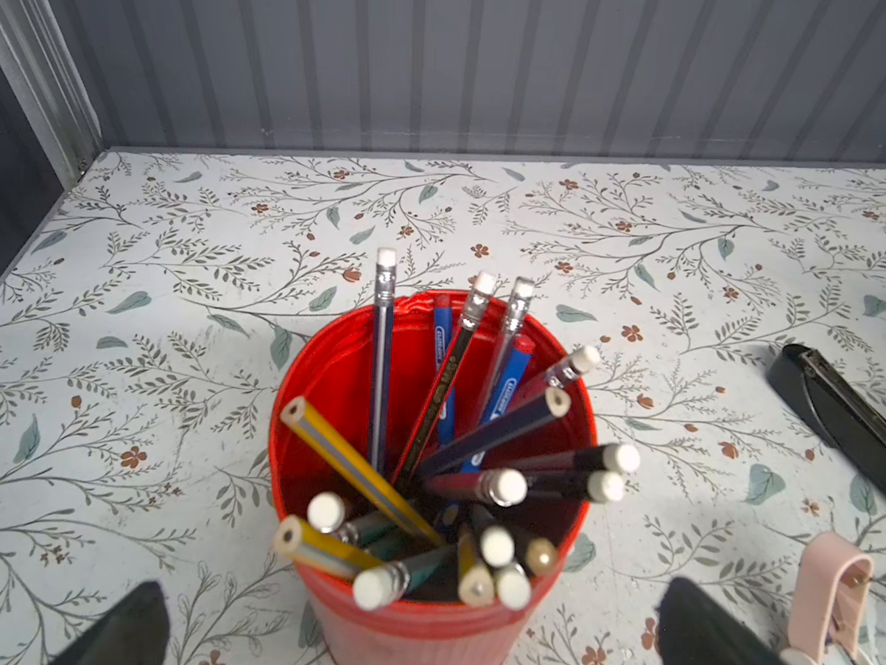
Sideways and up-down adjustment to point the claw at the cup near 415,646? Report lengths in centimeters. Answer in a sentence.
Adjust 0.2 cm to the right and 4.8 cm down.
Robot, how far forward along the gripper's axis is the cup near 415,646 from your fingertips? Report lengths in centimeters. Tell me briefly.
Estimated 2.4 cm.
